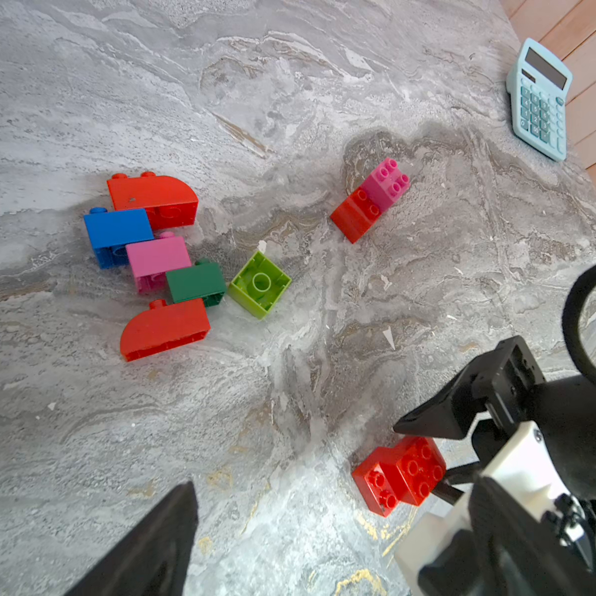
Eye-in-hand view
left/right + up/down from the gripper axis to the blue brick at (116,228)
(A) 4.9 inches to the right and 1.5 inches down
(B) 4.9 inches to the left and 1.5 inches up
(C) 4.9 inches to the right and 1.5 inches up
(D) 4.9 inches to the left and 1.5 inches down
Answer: (B)
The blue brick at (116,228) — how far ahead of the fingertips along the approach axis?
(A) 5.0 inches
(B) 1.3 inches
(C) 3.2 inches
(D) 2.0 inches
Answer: (A)
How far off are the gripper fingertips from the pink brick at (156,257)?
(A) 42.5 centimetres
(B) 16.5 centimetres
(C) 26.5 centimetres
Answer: (B)
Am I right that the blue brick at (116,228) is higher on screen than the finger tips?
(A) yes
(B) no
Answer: (A)
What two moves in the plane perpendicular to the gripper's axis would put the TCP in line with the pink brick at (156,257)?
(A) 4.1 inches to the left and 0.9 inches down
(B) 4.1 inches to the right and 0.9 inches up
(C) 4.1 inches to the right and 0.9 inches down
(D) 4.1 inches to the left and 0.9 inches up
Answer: (D)
